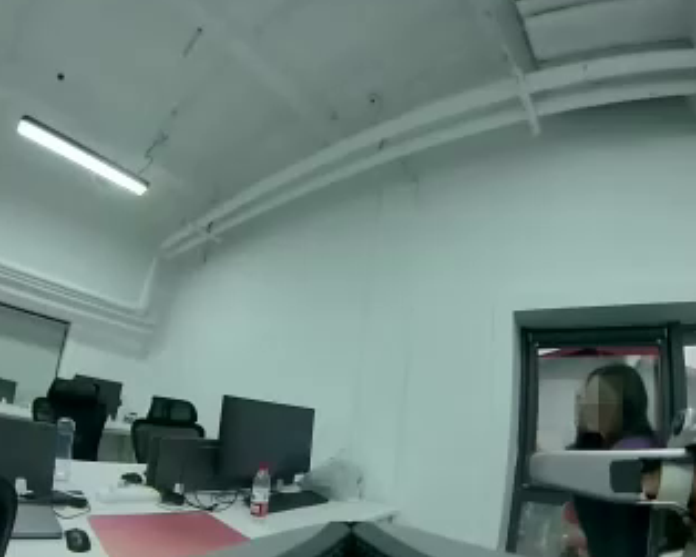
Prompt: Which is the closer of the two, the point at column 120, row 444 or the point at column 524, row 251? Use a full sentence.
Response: Between the point at column 120, row 444 and the point at column 524, row 251, the lens is nearest to the point at column 524, row 251.

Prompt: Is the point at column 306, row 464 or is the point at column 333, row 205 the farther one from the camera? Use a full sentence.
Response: Looking at the point at column 306, row 464 and the point at column 333, row 205, the one further back is the point at column 333, row 205.

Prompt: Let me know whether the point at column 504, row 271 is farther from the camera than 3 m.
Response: No

